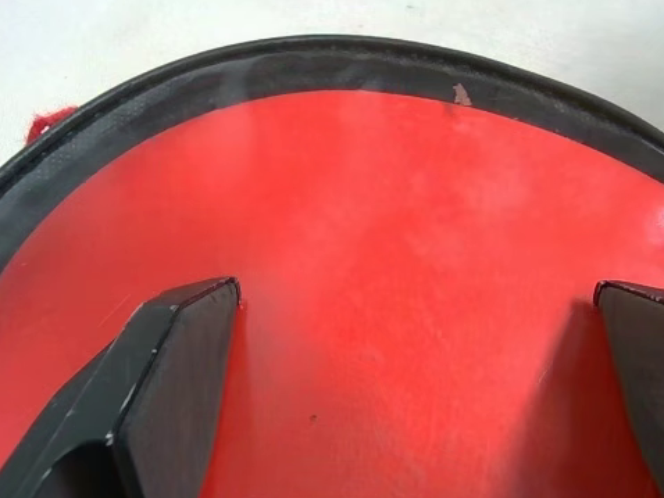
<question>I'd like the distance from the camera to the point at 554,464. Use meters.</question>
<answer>approximately 0.090 meters</answer>
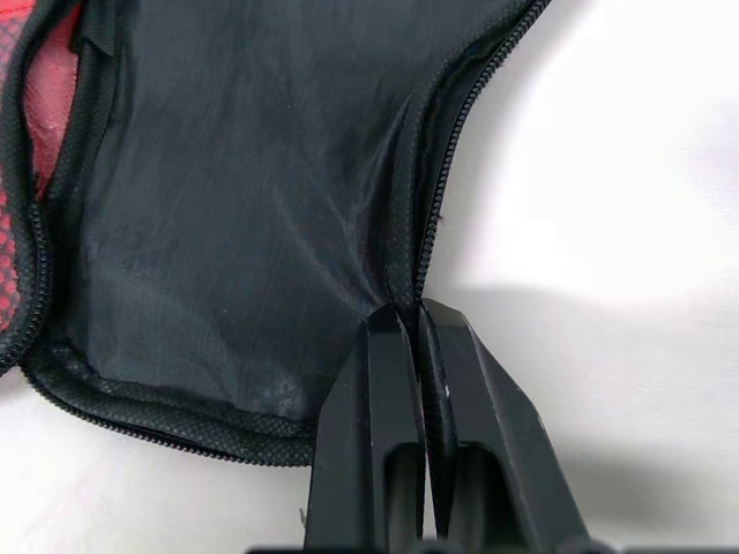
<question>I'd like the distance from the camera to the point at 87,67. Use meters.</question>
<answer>approximately 0.129 meters</answer>
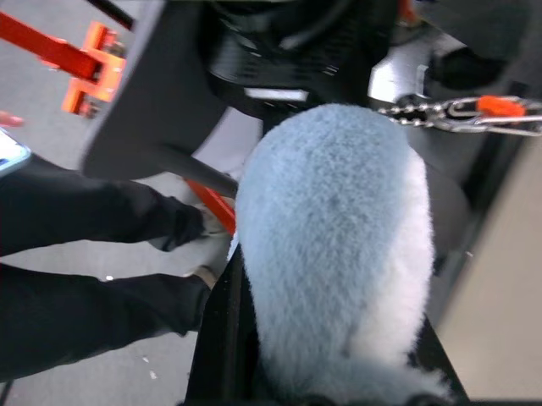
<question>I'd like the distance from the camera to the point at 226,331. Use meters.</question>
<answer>approximately 0.060 meters</answer>
